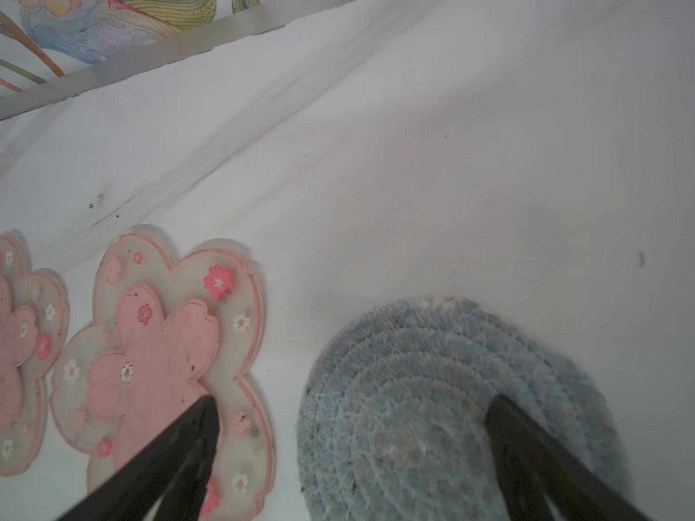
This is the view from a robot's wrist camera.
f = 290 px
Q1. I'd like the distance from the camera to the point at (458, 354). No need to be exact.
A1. 0.10 m

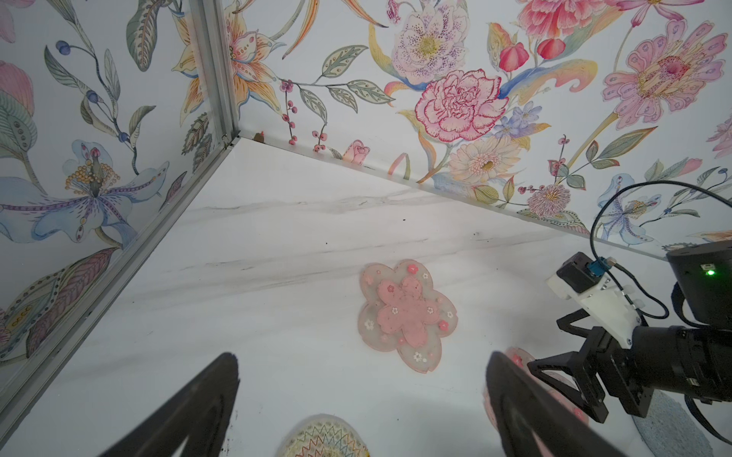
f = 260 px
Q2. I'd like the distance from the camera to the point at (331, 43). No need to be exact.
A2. 0.44 m

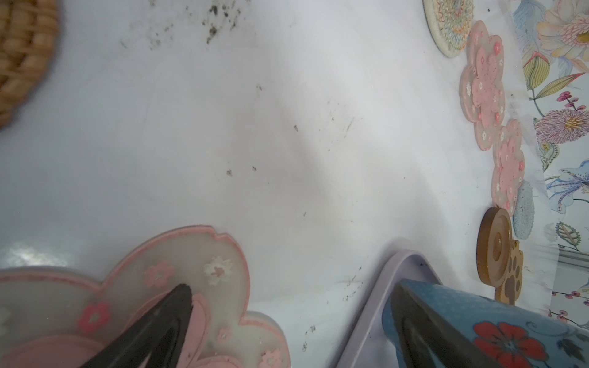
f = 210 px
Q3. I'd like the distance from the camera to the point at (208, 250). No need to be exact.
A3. 0.10 m

